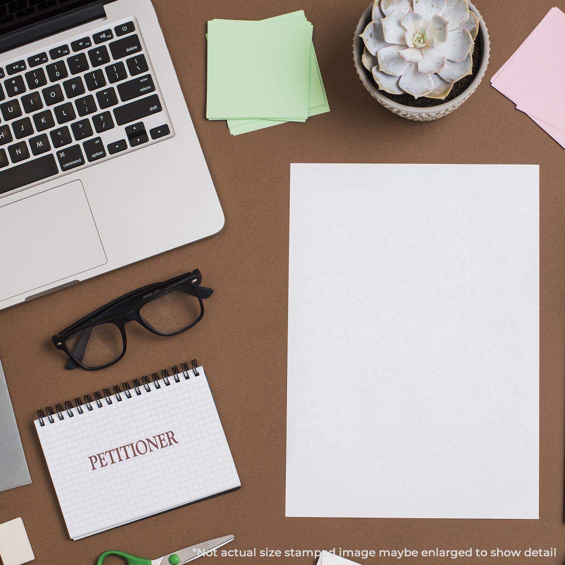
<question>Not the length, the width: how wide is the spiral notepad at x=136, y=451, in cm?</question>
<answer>Roughly 15.0 cm</answer>
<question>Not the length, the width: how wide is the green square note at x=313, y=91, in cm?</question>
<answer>Roughly 9.2 cm</answer>
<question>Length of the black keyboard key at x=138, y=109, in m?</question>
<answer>Roughly 0.039 m</answer>
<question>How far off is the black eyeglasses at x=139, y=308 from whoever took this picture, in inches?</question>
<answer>Roughly 26.0 in</answer>
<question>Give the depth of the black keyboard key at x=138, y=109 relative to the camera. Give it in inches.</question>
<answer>Roughly 25.2 in</answer>
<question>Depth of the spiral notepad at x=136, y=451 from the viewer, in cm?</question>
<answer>Roughly 66.6 cm</answer>
